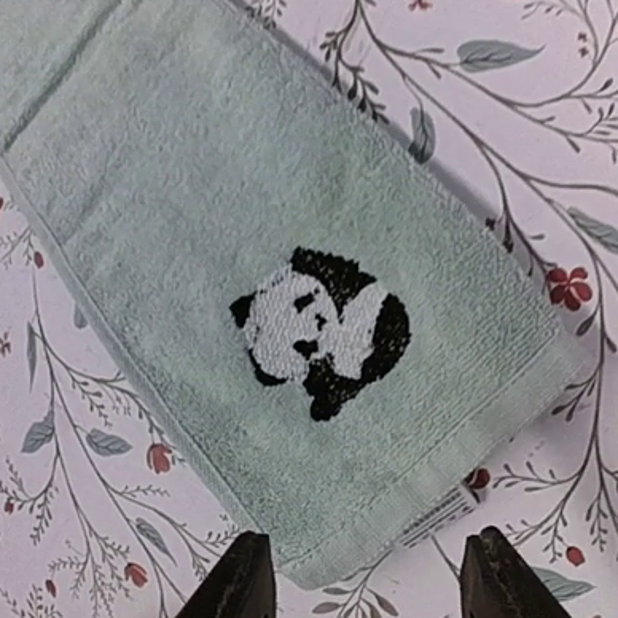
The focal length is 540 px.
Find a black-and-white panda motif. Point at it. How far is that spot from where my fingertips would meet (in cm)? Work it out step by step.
Where the fingertips would meet: at (367, 554), depth ≈ 9.3 cm
Black-and-white panda motif: at (324, 328), depth ≈ 18.6 cm
Ahead = object depth - fingertip depth = 18.6 - 9.3 = 9.3 cm
Right of the fingertips ≈ -1.4 cm
Down from the fingertips ≈ -3.4 cm
Straight-line distance = sqrt(ahead^2 + right^2 + down^2) = sqrt(9.3^2 + (-1.4)^2 + (-3.4)^2) = 10.0 cm
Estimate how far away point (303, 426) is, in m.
0.18
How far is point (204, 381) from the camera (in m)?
0.19
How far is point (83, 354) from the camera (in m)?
0.21
